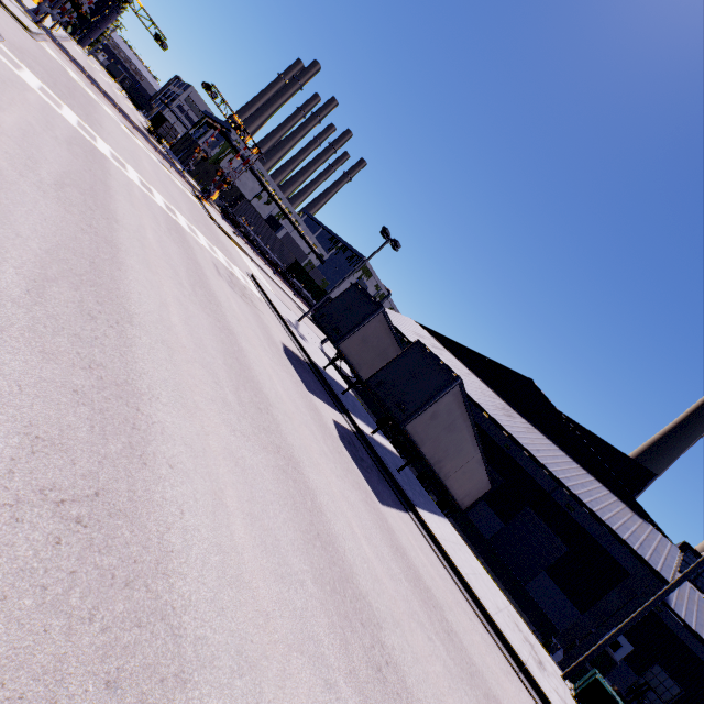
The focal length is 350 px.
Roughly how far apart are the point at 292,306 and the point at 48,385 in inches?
1387

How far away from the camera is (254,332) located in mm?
13242

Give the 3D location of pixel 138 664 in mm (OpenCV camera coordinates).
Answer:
(-1485, 2172, 2443)

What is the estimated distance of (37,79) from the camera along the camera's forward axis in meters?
14.2

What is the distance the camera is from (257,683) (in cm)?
308

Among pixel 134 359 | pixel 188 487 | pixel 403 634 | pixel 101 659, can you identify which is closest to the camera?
pixel 101 659

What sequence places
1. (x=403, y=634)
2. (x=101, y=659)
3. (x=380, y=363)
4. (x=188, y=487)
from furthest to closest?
(x=380, y=363) > (x=403, y=634) > (x=188, y=487) > (x=101, y=659)

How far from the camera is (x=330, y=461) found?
30.9ft

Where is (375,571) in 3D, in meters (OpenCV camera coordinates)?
(0.45, 4.20, 6.73)

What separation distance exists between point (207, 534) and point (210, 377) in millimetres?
3633

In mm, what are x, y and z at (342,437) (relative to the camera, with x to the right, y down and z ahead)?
(-336, 3067, 12664)

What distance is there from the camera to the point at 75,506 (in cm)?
288

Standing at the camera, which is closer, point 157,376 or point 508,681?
point 157,376

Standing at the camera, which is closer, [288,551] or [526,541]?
[288,551]

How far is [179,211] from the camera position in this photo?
20.2m

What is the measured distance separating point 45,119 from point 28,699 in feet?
48.6

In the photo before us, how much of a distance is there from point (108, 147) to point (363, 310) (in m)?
13.9

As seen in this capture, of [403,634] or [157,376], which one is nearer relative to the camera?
[157,376]

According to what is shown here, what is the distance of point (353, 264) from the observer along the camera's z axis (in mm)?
75562

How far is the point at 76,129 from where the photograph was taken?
13.4 m

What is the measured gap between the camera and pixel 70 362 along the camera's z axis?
13.3 feet

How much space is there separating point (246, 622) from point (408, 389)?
10445mm

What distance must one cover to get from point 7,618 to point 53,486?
39.3 inches
